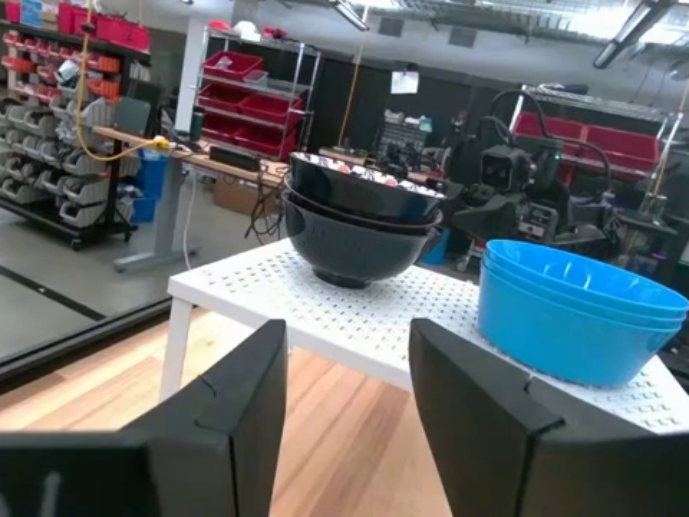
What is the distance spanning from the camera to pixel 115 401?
35.9 centimetres

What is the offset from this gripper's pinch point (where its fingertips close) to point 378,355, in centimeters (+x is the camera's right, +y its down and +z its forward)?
(1.6, 3.2, 14.3)

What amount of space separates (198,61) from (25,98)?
172.7 centimetres

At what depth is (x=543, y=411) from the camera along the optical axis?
2.58 inches

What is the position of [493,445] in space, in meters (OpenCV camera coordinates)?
(0.022, 0.028, 0.070)

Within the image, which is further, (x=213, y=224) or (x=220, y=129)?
(x=220, y=129)

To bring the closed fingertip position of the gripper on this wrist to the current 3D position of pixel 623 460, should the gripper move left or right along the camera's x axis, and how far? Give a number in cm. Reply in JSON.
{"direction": "right", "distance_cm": 2.5}

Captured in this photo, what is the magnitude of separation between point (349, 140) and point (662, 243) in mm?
2270

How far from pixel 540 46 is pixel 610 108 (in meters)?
0.652

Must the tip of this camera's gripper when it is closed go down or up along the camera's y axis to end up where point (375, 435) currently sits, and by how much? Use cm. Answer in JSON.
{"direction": "down", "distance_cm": 13.4}

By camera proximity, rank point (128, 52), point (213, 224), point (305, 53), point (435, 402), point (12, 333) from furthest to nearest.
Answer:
point (305, 53)
point (213, 224)
point (128, 52)
point (12, 333)
point (435, 402)

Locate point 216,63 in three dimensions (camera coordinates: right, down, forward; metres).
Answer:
(-1.115, -1.679, 3.939)

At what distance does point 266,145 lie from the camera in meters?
3.862

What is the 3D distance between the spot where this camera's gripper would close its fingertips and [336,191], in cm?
19.5

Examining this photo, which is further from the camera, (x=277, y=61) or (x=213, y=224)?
(x=277, y=61)

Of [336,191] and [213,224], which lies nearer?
[336,191]

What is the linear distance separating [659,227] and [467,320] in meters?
3.363

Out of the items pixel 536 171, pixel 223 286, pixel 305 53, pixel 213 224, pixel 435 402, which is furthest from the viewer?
pixel 305 53

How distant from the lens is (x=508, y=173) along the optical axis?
0.579m

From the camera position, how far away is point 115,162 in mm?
2603

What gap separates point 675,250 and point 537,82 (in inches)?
57.15

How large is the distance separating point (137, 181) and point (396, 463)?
10.267 ft

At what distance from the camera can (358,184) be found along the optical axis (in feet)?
0.952

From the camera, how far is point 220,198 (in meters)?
3.895

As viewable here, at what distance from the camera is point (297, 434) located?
0.379m

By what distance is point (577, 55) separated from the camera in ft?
10.999

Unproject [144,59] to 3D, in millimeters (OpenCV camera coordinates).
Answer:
(-1152, -1142, 2583)
